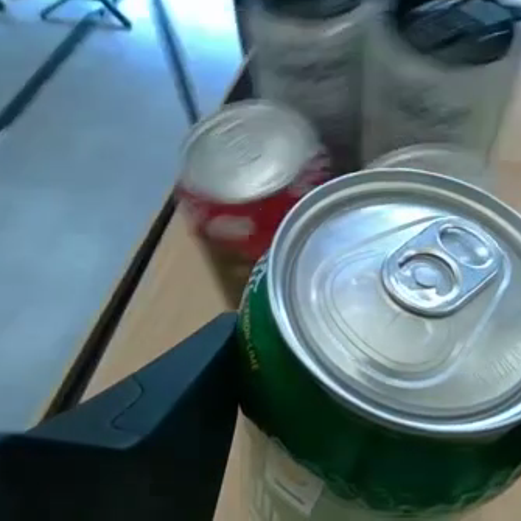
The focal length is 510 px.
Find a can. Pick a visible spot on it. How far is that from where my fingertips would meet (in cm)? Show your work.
Where the fingertips would meet: at (374, 334), depth ≈ 11.0 cm
Can: at (408, 327), depth ≈ 8.0 cm
Forward = object depth − fingertip depth = 8.0 − 11.0 = -3.0 cm
Right of the fingertips ≈ 0.3 cm
Down from the fingertips ≈ -0.6 cm
Distance = √(forward² + right² + down²) = √((-3.0)² + 0.3² + (-0.6)²) = 3.1 cm
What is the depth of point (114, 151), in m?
1.588
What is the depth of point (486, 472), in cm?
7.6
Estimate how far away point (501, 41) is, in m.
0.187
